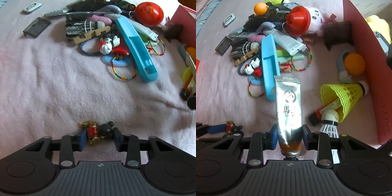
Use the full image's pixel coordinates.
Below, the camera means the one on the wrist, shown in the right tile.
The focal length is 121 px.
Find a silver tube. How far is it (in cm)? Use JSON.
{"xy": [289, 105], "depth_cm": 13.0}
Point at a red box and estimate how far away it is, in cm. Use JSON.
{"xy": [374, 76], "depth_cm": 14.8}
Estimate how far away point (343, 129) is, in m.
0.182
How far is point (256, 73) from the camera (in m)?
0.250
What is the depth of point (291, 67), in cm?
23.9
